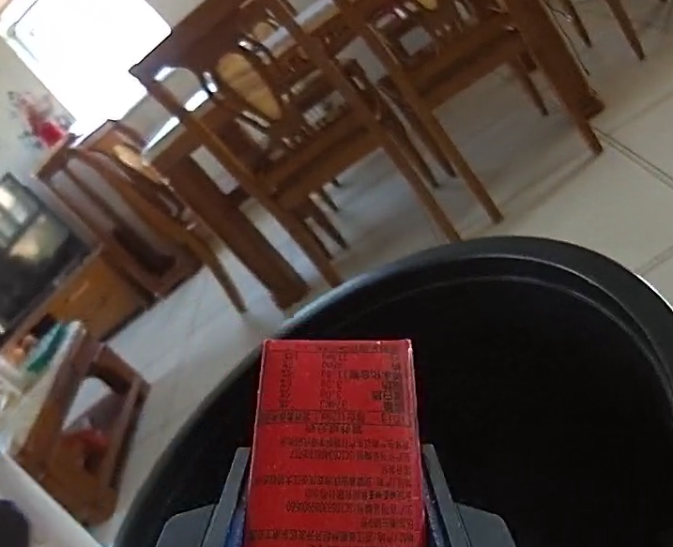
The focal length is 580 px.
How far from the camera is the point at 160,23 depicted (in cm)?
319.9

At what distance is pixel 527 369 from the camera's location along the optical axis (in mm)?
254

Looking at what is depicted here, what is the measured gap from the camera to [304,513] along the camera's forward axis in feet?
0.32

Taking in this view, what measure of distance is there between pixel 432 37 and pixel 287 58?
404mm

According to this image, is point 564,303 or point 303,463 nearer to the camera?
point 303,463

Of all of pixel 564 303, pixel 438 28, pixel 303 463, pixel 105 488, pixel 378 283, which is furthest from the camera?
pixel 105 488

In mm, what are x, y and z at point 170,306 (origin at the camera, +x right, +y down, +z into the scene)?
(-923, 174, 3149)

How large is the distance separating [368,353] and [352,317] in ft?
0.55

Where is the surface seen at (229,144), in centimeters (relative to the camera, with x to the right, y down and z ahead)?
(-30.4, -37.2, 162.9)

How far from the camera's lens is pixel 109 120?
7.763 feet

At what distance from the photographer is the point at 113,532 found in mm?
1761

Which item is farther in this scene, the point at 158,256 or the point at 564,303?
the point at 158,256

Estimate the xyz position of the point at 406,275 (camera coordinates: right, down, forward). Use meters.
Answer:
(0.033, 0.001, 0.274)

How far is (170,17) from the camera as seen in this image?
3.15m

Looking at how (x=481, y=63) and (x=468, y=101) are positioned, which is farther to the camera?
(x=468, y=101)

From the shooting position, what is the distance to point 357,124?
5.366ft

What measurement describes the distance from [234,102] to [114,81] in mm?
2242

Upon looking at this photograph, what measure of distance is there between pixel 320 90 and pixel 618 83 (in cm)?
107.6

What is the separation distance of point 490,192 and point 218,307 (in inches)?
54.54

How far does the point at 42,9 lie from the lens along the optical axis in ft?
10.08

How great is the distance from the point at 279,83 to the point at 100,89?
2349 mm

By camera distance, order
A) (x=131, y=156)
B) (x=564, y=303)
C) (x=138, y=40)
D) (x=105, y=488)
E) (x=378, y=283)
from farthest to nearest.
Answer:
(x=138, y=40) → (x=131, y=156) → (x=105, y=488) → (x=378, y=283) → (x=564, y=303)

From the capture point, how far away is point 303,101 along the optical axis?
5.242ft
